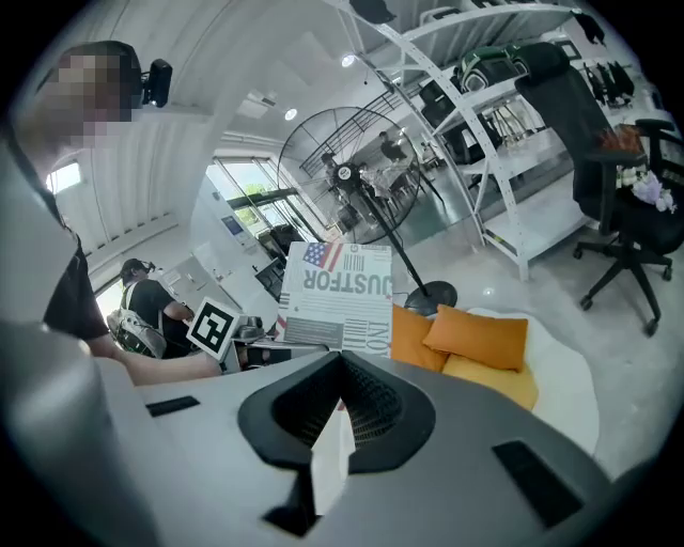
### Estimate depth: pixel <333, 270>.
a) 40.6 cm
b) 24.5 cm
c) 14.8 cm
b

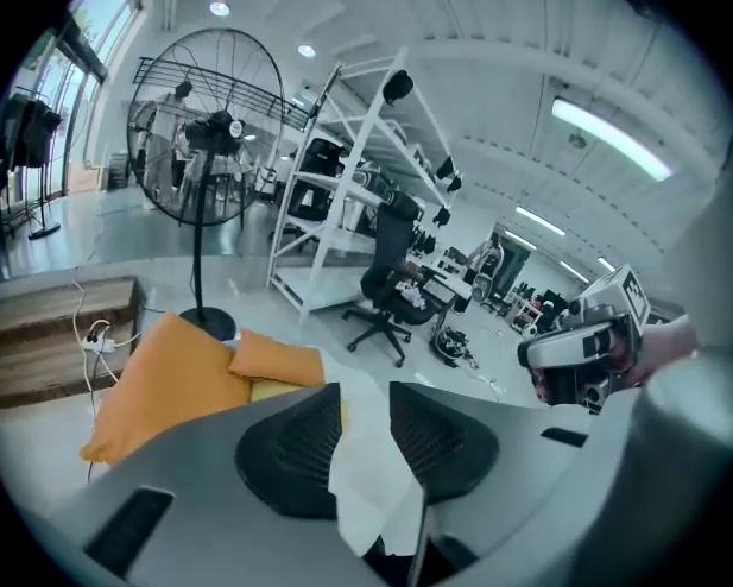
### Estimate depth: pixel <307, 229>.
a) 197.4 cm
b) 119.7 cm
b

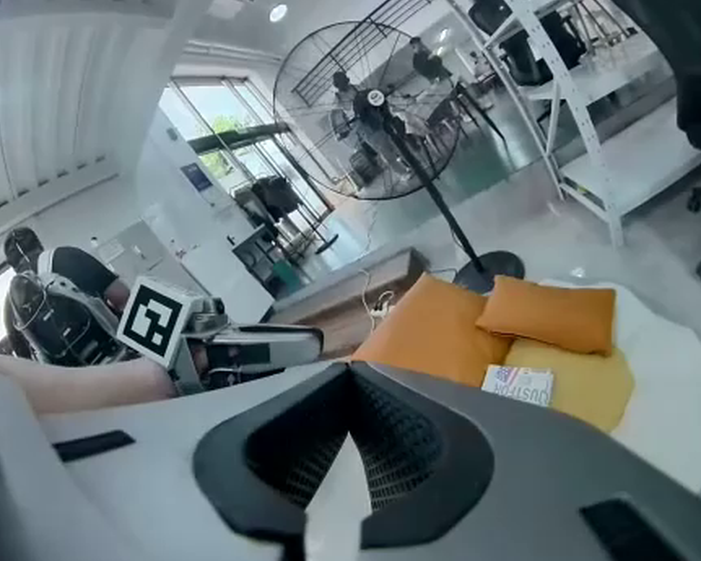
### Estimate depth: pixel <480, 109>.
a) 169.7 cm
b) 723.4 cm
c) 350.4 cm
a

